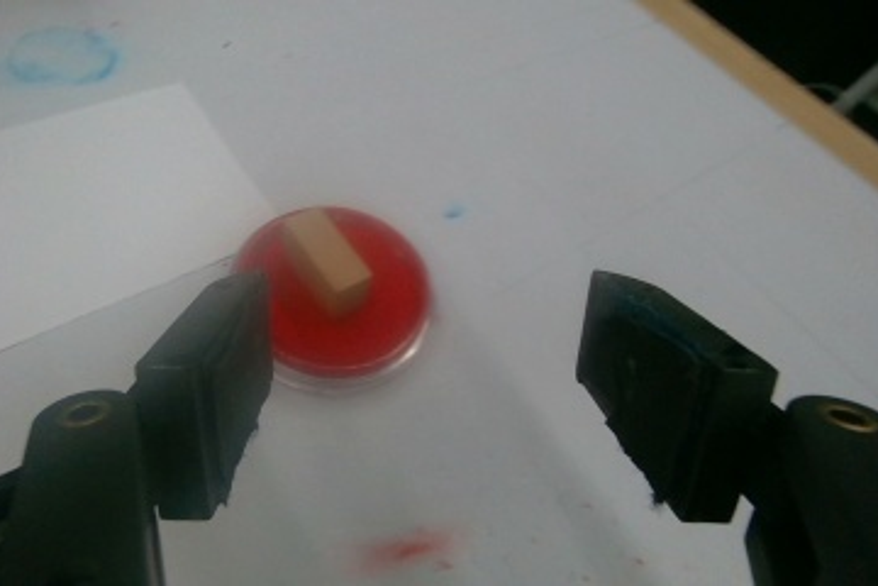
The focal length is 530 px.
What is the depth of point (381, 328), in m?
0.198
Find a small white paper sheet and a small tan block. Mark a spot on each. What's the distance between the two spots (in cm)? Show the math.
Small white paper sheet: pixel (37, 218), depth ≈ 21.0 cm
Small tan block: pixel (332, 272), depth ≈ 17.9 cm
Offset across the image ≈ 12.3 cm
Depth offset = 21.0 − 17.9 = 3.1 cm
Straight-line distance = √(offset across the image² + depth offset²) = √(12.3² + 3.1²) = 12.7 cm
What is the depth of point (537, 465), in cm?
19.8
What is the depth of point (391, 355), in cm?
19.3
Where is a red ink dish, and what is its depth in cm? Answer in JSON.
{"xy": [340, 352], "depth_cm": 19.0}
